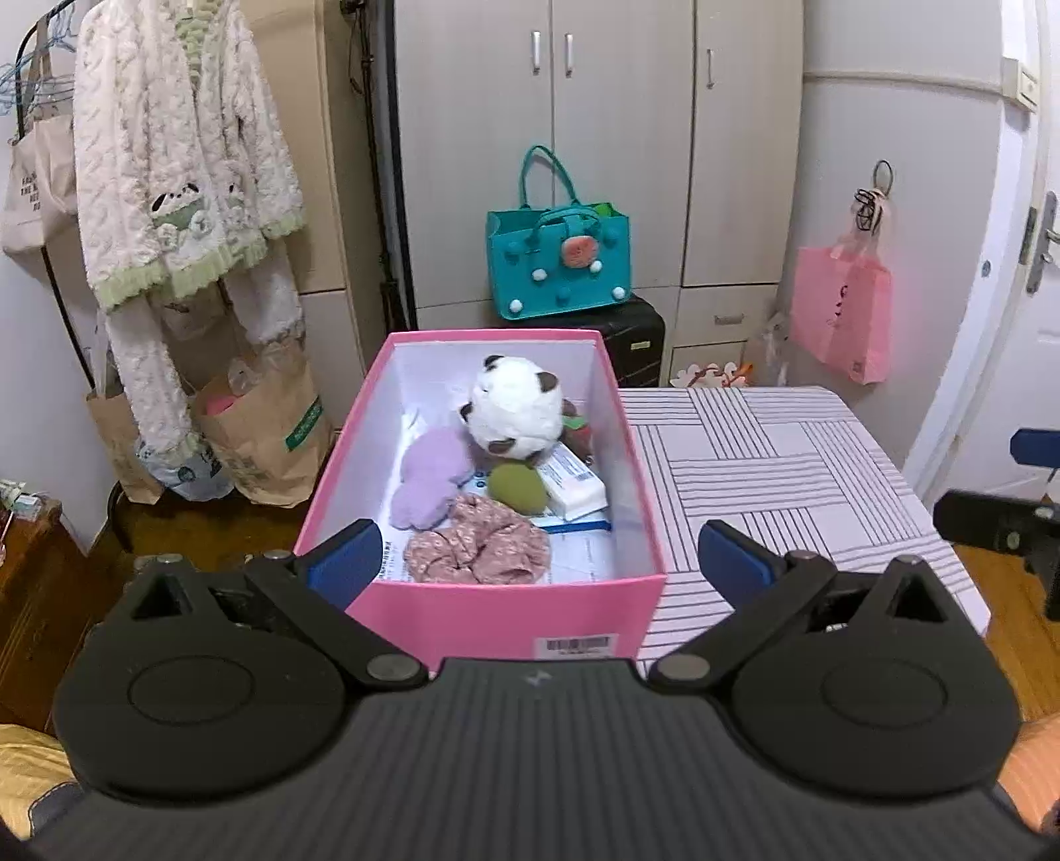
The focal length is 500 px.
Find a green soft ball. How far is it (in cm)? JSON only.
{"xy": [517, 489], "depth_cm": 39.2}
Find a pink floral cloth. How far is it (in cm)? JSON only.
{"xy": [477, 550], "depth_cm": 34.5}
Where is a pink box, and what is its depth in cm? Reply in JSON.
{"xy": [504, 616], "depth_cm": 25.0}
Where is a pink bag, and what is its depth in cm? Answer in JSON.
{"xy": [842, 312], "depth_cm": 98.7}
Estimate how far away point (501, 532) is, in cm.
35.7
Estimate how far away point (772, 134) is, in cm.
106.1
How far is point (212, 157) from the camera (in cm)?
71.1
